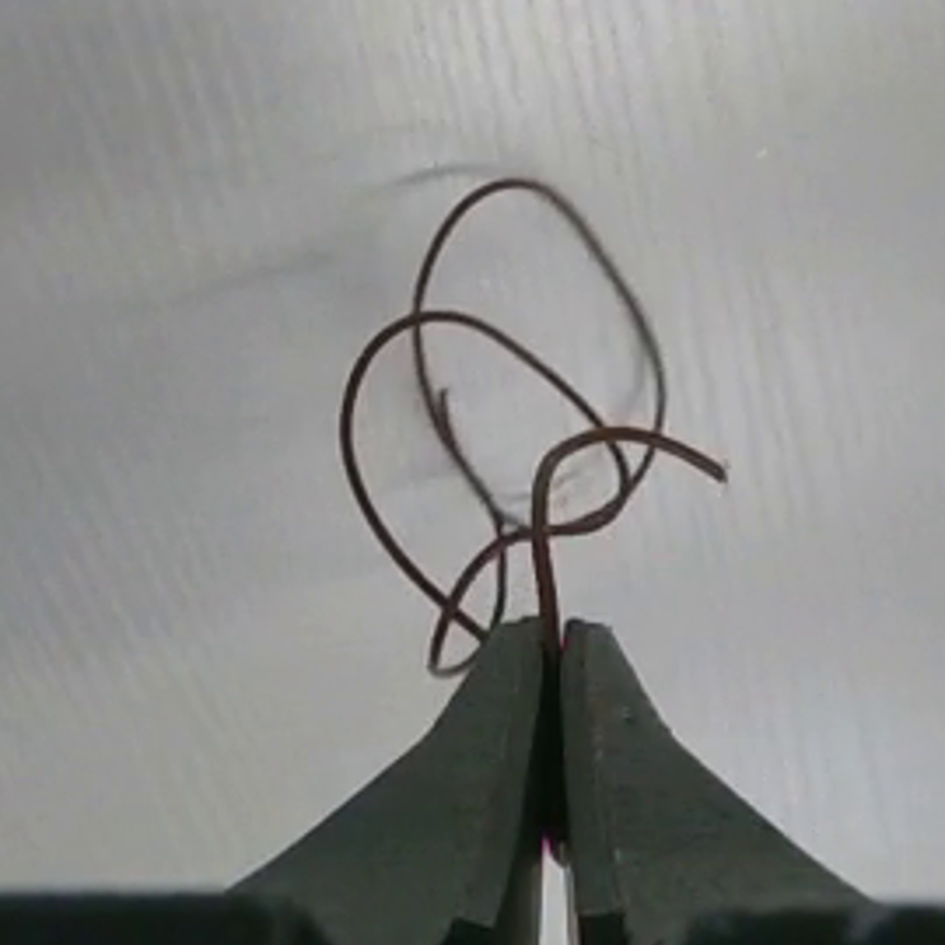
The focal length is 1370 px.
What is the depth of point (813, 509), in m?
0.295
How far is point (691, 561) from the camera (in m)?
0.294
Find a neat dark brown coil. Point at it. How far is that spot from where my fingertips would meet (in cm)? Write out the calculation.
Where the fingertips would meet: pixel (501, 670), depth: about 14.9 cm
Neat dark brown coil: pixel (516, 537), depth: about 28.2 cm
Ahead = object depth - fingertip depth = 28.2 - 14.9 = 13.3 cm
Right of the fingertips: about 0.1 cm
Down from the fingertips: about -1.2 cm
Total distance = sqrt(ahead^2 + right^2 + down^2) = sqrt(13.3^2 + 0.1^2 + (-1.2)^2) = 13.4 cm
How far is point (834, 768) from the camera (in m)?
0.323
